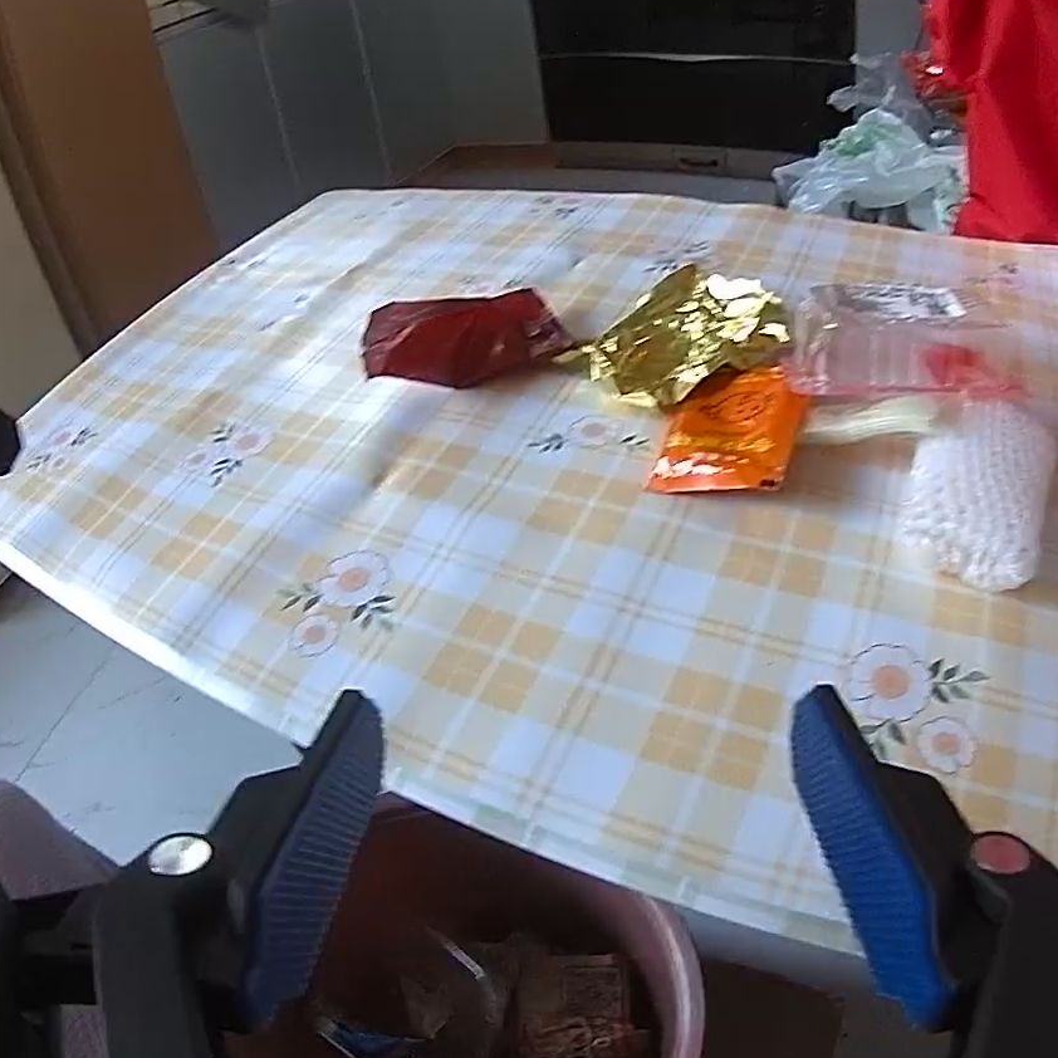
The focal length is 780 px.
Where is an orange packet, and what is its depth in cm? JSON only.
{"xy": [730, 439], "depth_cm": 40.2}
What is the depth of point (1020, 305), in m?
0.52
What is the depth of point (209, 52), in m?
1.26
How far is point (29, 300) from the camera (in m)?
1.04
